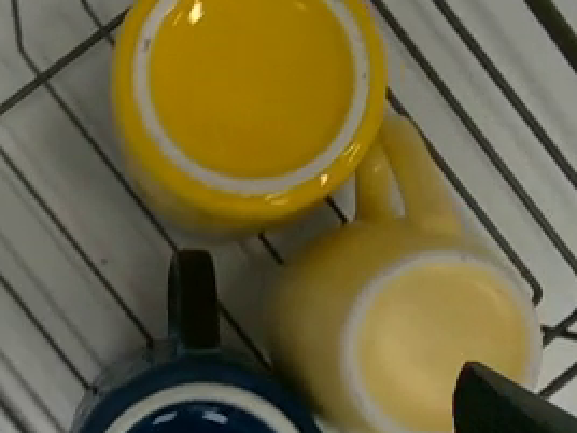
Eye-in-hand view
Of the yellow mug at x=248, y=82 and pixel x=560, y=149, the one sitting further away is pixel x=560, y=149.
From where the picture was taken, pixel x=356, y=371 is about nine inches away.
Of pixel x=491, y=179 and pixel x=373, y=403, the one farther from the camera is pixel x=491, y=179.
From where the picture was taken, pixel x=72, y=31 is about fourteen inches away.
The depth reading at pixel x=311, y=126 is ten inches.
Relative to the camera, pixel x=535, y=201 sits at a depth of fifteen inches.
